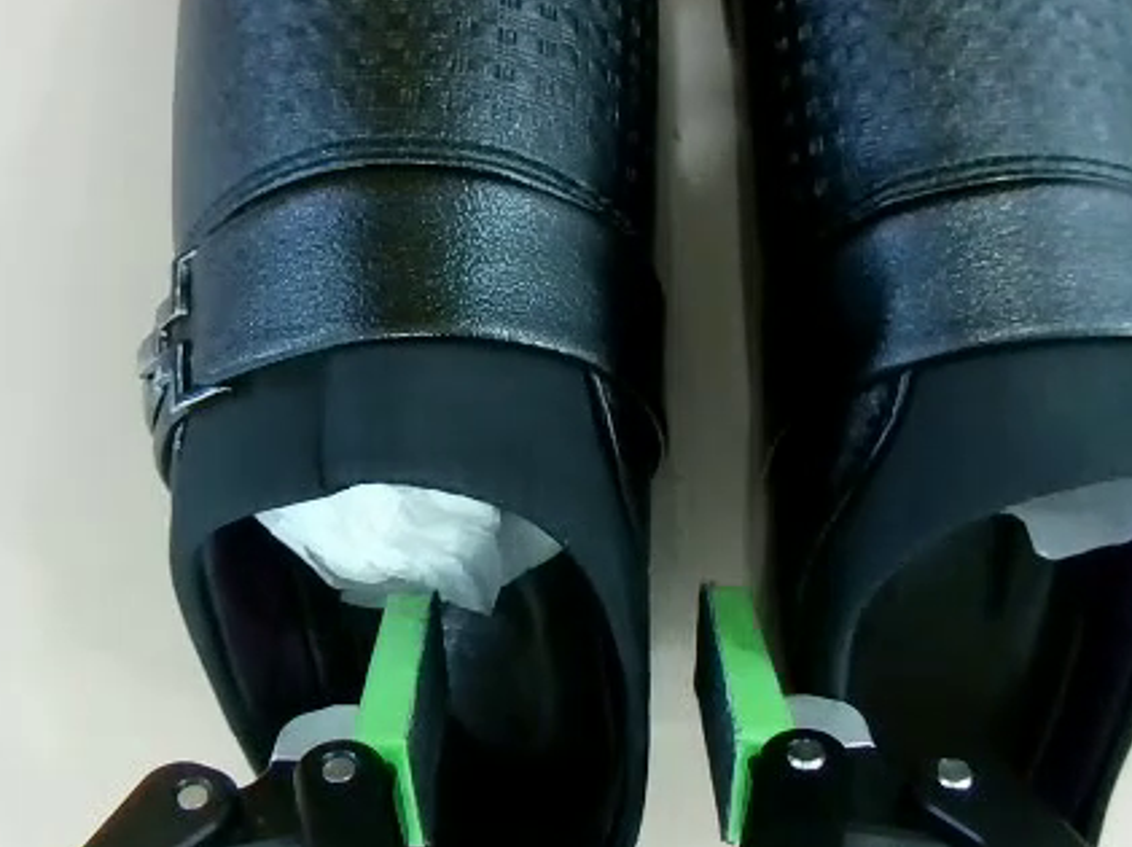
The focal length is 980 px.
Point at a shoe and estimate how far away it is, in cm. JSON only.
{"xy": [407, 342], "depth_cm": 11.0}
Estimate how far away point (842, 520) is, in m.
0.12
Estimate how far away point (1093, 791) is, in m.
0.15
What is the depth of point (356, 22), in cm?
12.5
